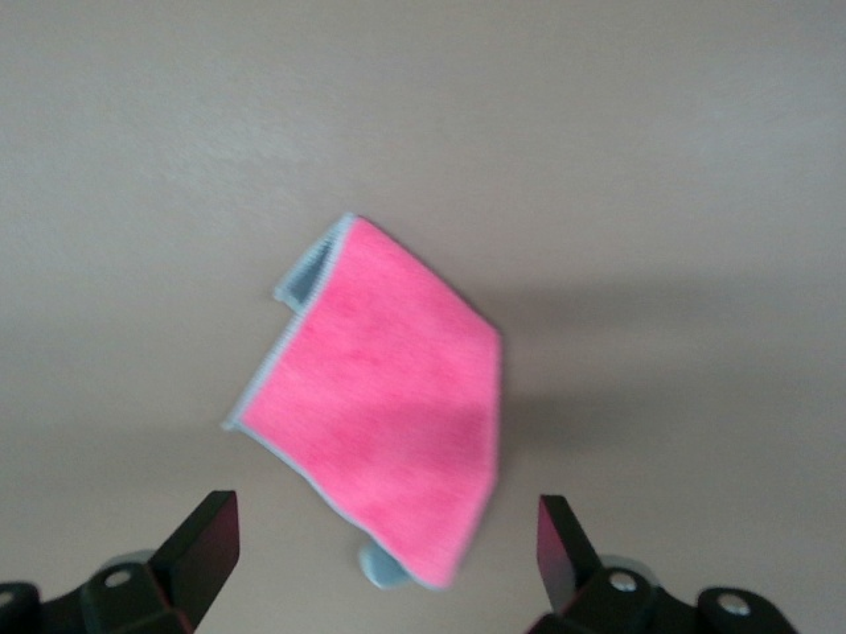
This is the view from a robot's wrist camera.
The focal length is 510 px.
For my lab report, what is the width of the towel near column 374, row 395? Reply in plain English. -> Side to side, the width of the towel near column 374, row 395 is about 164 mm.
Tell me the distance from the camera to the towel near column 374, row 395. Reply in plain English. -> The camera sees the towel near column 374, row 395 at a depth of 318 mm.
